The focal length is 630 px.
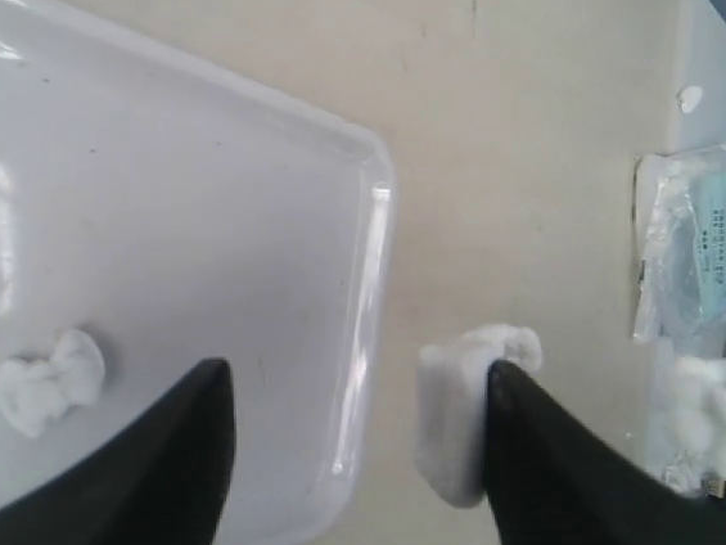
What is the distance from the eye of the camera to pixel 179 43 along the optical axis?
23.3 cm

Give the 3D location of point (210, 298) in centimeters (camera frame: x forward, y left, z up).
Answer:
(25.1, 6.1, -1.0)

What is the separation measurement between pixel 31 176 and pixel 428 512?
307mm

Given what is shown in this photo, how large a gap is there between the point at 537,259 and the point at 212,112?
12.90 inches

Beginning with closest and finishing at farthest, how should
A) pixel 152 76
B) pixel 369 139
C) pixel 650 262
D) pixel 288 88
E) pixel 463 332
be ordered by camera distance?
pixel 152 76
pixel 288 88
pixel 369 139
pixel 463 332
pixel 650 262

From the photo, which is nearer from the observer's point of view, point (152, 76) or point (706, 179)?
point (152, 76)

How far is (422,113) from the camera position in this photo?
361mm

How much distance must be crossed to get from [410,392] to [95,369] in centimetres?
20.1

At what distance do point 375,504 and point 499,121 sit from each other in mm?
258

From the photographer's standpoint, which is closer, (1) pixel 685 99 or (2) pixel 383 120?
(2) pixel 383 120

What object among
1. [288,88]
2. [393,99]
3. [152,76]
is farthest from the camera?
[393,99]

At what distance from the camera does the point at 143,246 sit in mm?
226

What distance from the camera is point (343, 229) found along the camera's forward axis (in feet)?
1.020

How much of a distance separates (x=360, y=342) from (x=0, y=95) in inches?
7.78

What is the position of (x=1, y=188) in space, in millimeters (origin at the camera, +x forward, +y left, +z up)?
(188, 108, 25)

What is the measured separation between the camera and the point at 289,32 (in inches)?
10.85

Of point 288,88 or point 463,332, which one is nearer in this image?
point 288,88

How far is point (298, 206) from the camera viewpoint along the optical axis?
28.5 centimetres

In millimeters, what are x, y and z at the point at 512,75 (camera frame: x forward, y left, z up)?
(442, -105, 139)

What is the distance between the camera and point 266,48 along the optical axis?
266 mm

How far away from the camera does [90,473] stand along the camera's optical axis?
3.10 inches

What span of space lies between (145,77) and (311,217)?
100mm

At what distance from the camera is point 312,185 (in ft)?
0.955
